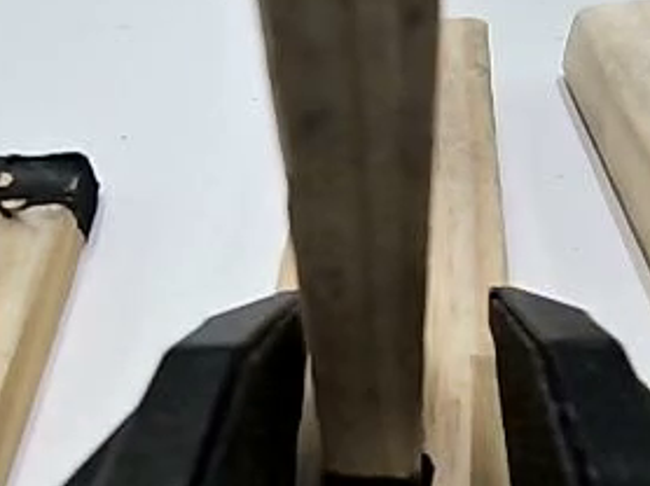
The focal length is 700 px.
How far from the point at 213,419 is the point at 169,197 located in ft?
0.34

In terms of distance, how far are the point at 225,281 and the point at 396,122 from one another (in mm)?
93

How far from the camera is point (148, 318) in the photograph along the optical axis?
5.55 inches

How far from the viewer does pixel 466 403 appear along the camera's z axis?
103mm

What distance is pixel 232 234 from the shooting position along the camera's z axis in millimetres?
156

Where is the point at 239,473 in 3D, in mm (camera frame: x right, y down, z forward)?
(-8, 23, 70)

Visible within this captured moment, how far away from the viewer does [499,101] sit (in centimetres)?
18.3

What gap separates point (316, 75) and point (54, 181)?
0.340 feet

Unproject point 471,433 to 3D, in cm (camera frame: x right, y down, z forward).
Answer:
(2.1, 2.8, 9.9)

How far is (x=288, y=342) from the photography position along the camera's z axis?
0.286ft

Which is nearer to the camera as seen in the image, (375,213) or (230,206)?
(375,213)

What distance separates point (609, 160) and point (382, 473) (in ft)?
0.32

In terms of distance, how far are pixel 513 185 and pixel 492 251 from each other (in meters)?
0.04

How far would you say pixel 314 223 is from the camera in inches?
2.55

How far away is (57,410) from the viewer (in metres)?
0.13

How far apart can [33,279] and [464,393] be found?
7.6 centimetres

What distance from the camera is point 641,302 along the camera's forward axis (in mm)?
129

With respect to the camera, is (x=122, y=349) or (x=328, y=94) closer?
(x=328, y=94)

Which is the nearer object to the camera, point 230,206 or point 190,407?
point 190,407

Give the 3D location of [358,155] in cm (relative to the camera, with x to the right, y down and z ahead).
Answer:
(0.3, -0.7, 6.0)

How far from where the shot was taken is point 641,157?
13.1cm
